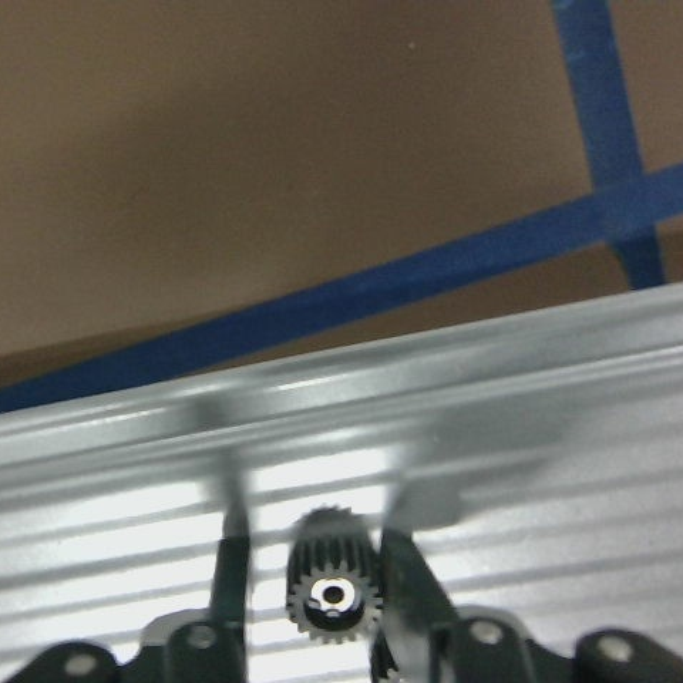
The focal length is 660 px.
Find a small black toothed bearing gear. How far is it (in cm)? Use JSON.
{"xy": [335, 601], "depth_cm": 14.8}
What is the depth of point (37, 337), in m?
0.150
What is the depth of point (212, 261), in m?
0.143
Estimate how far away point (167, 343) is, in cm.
14.8
